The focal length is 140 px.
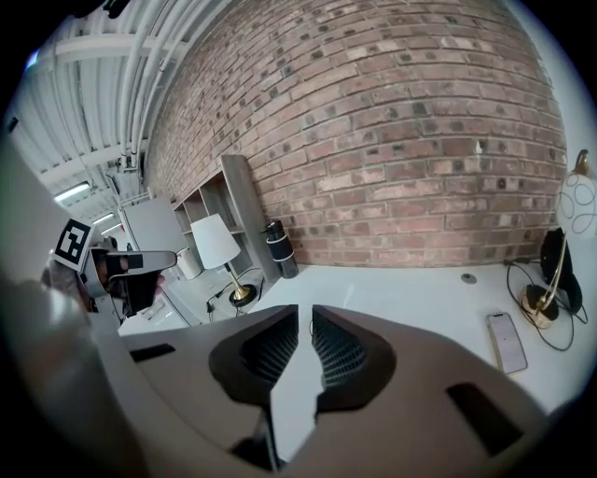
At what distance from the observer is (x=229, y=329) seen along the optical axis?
0.07m

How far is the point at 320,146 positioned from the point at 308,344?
0.60m

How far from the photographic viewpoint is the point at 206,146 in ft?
2.18

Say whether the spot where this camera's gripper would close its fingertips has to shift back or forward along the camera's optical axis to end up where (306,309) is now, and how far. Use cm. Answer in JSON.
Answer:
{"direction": "forward", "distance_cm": 33.1}

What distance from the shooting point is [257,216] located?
638 millimetres

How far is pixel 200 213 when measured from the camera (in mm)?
860

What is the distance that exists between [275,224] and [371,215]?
351 mm

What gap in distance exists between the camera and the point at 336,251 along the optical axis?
1.870ft

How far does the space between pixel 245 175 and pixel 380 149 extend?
53.6 cm

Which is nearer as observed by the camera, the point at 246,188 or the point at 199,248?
the point at 199,248

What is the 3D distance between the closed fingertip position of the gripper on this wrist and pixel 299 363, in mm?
310

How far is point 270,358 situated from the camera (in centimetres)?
7.2

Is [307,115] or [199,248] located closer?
[307,115]

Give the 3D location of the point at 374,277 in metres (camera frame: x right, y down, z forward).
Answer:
(0.271, 0.141, 0.476)

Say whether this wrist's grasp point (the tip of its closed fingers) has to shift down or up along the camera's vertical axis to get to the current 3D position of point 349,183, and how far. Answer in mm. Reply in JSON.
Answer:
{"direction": "up", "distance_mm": 236}

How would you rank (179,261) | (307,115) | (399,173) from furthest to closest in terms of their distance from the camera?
(179,261) → (307,115) → (399,173)

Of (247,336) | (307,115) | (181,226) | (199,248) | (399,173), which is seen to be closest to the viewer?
(247,336)

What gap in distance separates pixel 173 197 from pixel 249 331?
1.90 meters

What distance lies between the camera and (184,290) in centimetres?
77.0

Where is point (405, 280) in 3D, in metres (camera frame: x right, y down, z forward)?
(0.360, 0.142, 0.412)

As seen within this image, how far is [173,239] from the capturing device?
1.19 m

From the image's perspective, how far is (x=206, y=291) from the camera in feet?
2.31

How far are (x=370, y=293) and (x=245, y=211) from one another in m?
0.58

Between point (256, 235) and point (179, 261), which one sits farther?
point (179, 261)

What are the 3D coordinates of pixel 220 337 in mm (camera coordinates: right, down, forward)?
(-40, 49, 57)

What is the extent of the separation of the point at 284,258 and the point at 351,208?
1.043ft

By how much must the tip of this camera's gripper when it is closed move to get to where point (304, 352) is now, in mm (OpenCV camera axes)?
(17, 240, 203)
